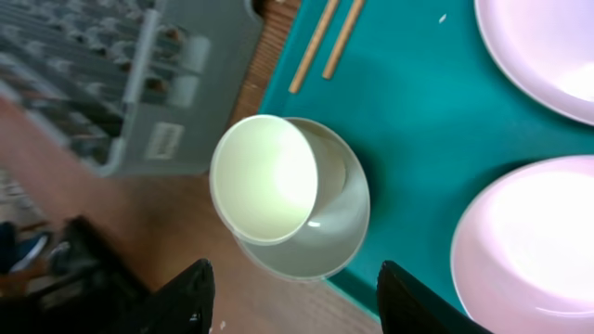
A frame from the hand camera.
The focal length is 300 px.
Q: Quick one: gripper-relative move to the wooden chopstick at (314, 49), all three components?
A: Right: 15 millimeters; up: 55 millimeters; forward: 200 millimeters
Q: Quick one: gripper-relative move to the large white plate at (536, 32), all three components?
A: Right: 150 millimeters; up: 70 millimeters; forward: 132 millimeters
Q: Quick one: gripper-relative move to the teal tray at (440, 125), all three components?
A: Right: 105 millimeters; up: 7 millimeters; forward: 139 millimeters
